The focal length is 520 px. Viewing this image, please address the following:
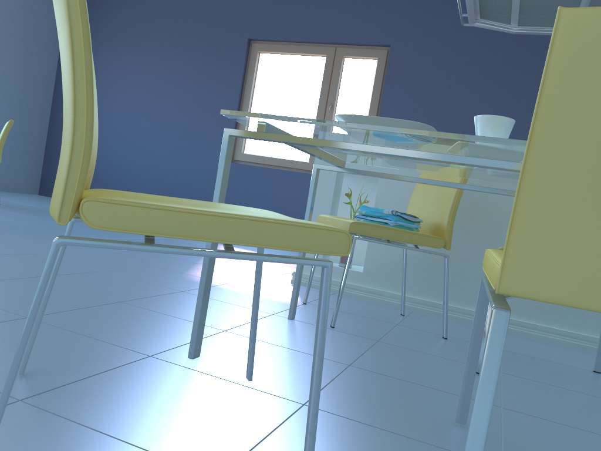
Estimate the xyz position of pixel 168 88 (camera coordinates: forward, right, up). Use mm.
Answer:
(5603, -1425, 1469)

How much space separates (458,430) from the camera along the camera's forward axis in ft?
3.52

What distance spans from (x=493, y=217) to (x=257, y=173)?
318 cm

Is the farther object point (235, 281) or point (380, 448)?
point (235, 281)

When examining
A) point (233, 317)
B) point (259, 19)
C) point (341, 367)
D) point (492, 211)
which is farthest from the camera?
point (259, 19)

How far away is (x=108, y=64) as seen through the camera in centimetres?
590

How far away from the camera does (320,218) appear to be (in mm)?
2115

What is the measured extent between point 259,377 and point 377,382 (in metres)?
0.31

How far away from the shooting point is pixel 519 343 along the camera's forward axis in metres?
2.10

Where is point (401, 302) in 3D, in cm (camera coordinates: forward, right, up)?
(228, 44, -34)

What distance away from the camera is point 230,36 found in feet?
17.5

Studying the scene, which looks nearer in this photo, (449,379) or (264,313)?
(449,379)

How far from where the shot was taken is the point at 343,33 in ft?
16.1

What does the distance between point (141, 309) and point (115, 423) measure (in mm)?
794

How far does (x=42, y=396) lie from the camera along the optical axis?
0.91m

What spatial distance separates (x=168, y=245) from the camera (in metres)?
0.72

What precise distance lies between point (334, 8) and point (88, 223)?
4.79m

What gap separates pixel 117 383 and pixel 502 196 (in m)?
1.87

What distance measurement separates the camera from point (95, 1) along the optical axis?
5986 mm

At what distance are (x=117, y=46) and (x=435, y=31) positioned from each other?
349 cm

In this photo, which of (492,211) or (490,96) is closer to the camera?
(492,211)

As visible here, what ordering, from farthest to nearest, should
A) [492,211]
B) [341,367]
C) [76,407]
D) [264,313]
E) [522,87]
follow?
[522,87] → [492,211] → [264,313] → [341,367] → [76,407]

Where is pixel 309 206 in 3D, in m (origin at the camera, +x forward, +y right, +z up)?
(1.81, 0.03, 0.07)
